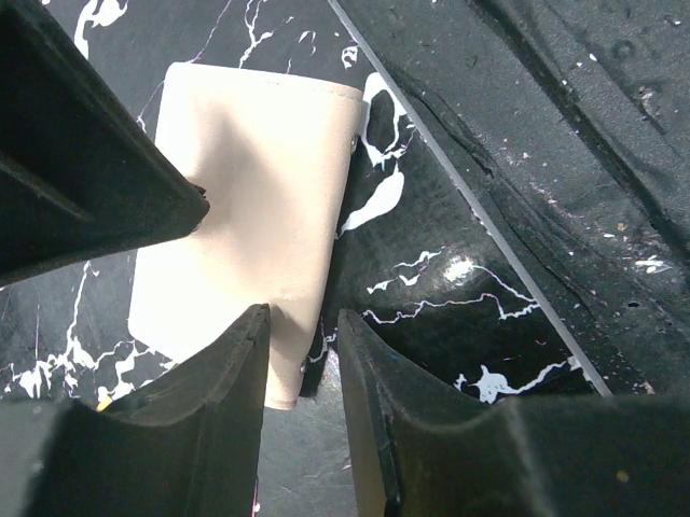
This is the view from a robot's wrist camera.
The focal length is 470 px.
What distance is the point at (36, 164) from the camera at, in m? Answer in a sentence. It's roughly 0.093 m from the lens.
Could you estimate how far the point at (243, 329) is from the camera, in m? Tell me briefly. Looks like 0.118 m.
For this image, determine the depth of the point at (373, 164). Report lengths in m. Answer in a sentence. The camera is 0.147 m from the point at (373, 164).
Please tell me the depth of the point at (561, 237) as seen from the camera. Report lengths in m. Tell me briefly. About 0.134 m from the camera.
